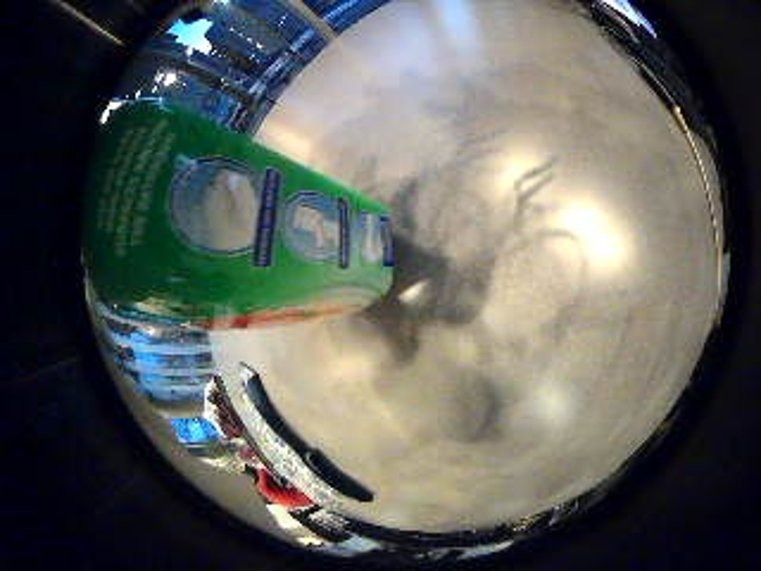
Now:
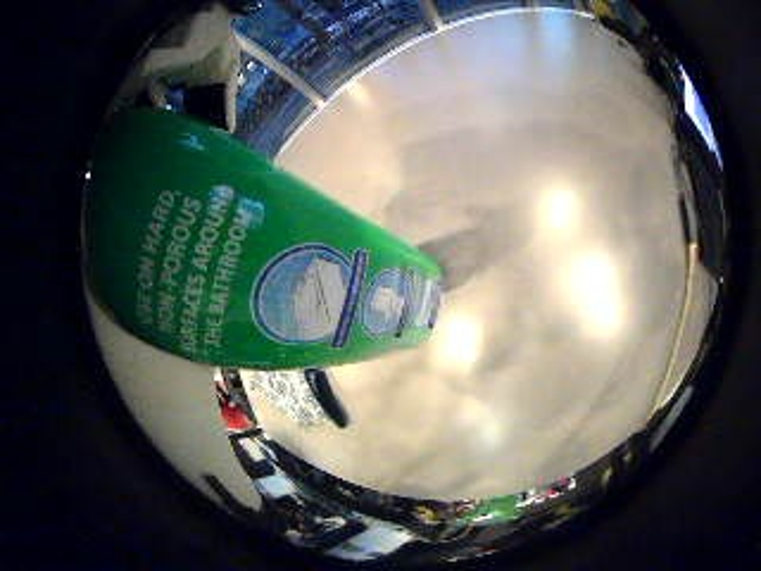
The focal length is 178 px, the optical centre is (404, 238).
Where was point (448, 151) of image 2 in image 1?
[346, 135]
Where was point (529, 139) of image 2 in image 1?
[436, 76]
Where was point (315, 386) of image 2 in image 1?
[316, 469]
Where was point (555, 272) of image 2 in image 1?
[561, 218]
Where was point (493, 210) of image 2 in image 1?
[420, 172]
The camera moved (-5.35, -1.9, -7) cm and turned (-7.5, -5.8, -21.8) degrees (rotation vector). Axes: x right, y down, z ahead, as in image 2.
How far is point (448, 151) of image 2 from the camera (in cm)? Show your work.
Same point in image 1: (346, 135)
Lens distortion: too large to triangulate
Estimated depth ≈ 21.4 cm
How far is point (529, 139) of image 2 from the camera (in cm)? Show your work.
Same point in image 1: (436, 76)
Lens distortion: too large to triangulate
Estimated depth ≈ 16.9 cm
